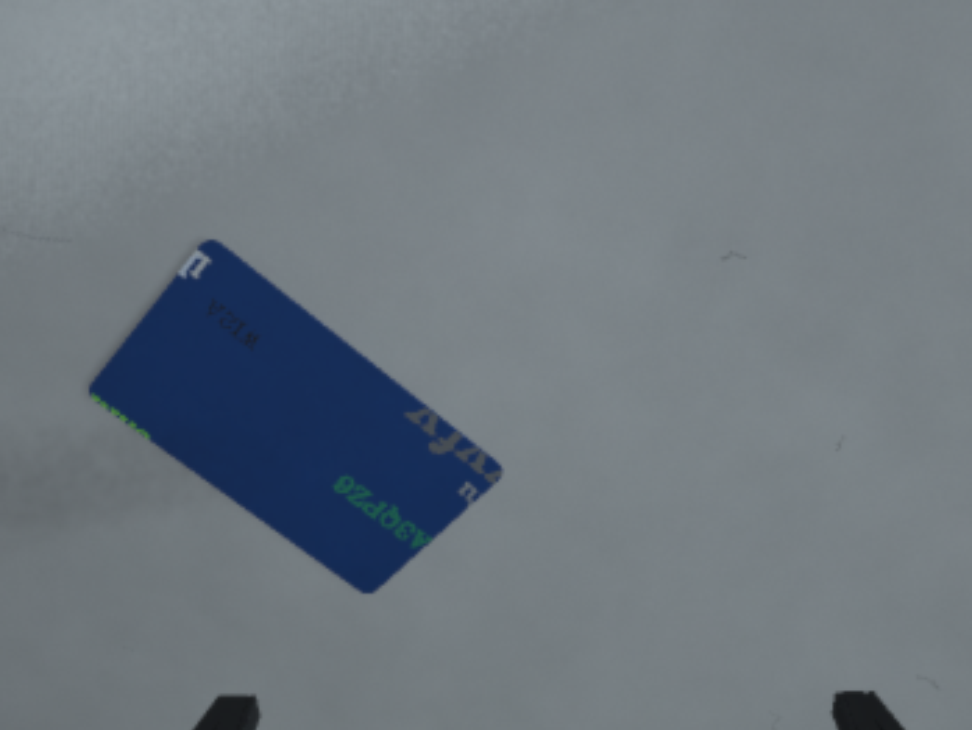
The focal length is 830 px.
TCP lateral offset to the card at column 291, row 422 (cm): left by 6
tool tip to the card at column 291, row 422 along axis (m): 0.08
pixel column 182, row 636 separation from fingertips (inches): 6
